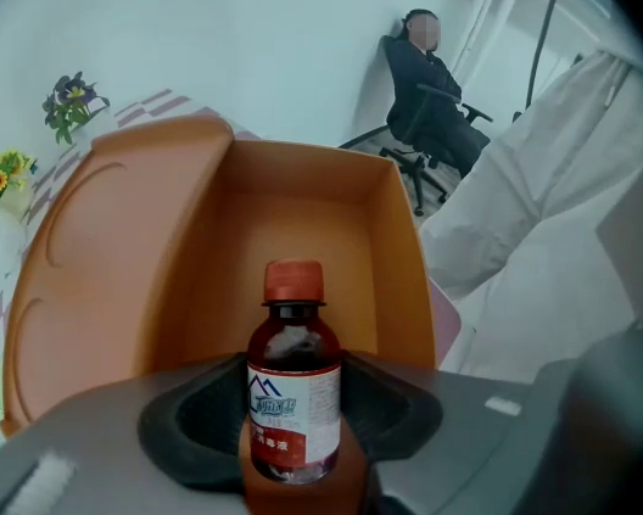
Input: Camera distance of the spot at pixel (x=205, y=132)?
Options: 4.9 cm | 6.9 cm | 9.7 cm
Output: 9.7 cm
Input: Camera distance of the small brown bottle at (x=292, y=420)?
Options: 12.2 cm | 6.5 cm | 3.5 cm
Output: 6.5 cm
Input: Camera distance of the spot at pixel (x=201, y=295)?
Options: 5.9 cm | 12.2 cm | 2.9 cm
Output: 12.2 cm
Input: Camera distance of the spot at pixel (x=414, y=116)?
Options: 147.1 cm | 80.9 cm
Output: 80.9 cm
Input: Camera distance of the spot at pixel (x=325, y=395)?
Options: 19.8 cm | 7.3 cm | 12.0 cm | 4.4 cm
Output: 7.3 cm
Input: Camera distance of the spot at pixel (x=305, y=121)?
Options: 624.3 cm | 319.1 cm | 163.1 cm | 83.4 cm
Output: 83.4 cm
